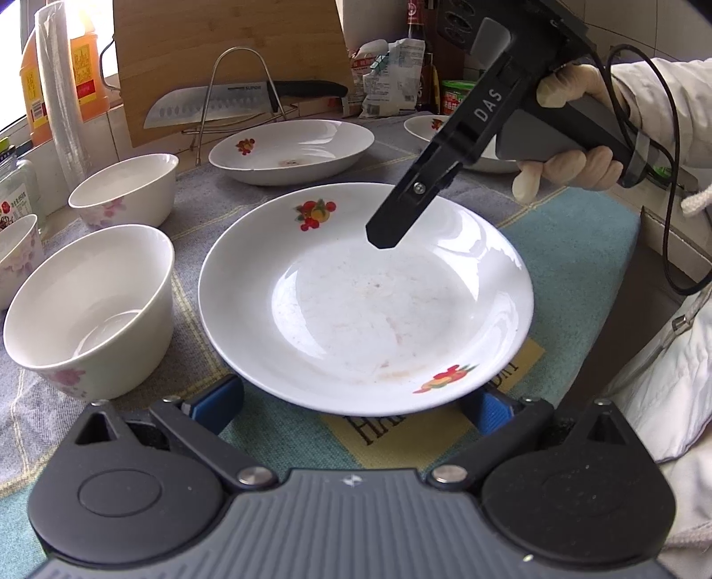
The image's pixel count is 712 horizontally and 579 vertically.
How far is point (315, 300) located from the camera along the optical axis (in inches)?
7.44

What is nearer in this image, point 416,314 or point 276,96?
point 416,314

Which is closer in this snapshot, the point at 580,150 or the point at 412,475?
the point at 412,475

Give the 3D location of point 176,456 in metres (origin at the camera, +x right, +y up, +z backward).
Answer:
(-0.040, -0.036, -0.061)

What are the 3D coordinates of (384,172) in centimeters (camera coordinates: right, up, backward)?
(3.4, 13.5, -33.6)

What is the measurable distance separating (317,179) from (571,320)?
0.247 metres

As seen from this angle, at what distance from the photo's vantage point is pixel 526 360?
0.534ft

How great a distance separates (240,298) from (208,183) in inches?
8.53

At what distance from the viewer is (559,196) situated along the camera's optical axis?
31.9 centimetres

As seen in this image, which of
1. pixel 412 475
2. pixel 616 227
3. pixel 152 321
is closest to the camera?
pixel 412 475

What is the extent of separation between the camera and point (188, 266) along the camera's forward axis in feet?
0.730

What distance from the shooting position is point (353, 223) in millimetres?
238

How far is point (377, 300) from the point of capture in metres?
0.190

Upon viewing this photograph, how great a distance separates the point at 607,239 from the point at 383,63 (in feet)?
1.464

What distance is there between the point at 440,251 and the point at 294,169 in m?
0.146

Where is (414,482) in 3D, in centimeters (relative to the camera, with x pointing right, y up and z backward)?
(1.2, -3.7, -5.9)

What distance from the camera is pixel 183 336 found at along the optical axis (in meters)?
0.173

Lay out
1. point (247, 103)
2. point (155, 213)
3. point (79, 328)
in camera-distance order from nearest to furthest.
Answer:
point (79, 328)
point (155, 213)
point (247, 103)

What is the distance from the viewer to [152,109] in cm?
30.9

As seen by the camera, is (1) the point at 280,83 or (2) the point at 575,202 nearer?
(2) the point at 575,202

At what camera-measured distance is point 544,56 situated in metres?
0.107

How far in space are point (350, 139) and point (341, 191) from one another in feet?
0.538

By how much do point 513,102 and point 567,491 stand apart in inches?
5.75
